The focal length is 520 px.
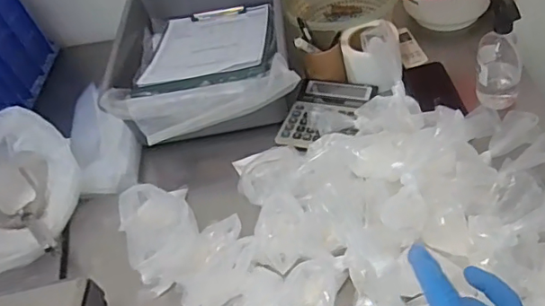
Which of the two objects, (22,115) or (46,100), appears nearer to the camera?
(22,115)

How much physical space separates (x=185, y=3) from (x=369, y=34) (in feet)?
1.629

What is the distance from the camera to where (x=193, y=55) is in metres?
1.016

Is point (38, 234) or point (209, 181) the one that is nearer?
point (38, 234)

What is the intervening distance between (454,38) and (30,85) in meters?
0.874

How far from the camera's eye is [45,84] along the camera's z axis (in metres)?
1.217

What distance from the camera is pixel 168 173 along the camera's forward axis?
1005 millimetres

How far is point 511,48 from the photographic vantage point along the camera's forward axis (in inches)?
30.75

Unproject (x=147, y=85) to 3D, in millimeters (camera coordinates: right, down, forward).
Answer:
(-201, -114, 935)

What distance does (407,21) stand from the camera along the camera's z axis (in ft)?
3.564

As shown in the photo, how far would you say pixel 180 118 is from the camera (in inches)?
34.60

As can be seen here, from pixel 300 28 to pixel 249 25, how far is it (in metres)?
0.147

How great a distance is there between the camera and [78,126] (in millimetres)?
1011

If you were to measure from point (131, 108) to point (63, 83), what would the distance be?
413mm

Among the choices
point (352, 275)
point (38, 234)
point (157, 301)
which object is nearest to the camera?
point (352, 275)

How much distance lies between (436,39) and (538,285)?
0.632 m

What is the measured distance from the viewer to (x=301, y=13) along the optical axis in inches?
44.96

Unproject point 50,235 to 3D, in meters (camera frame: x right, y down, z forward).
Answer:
(-0.320, 0.124, 0.863)

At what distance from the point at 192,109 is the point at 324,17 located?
44.5 centimetres

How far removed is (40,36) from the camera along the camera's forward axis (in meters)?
1.234

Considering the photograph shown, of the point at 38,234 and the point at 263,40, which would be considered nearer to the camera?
the point at 38,234

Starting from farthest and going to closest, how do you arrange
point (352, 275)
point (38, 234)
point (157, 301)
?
1. point (38, 234)
2. point (157, 301)
3. point (352, 275)

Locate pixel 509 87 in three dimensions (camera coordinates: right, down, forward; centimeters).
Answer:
(41.4, -11.6, 84.3)
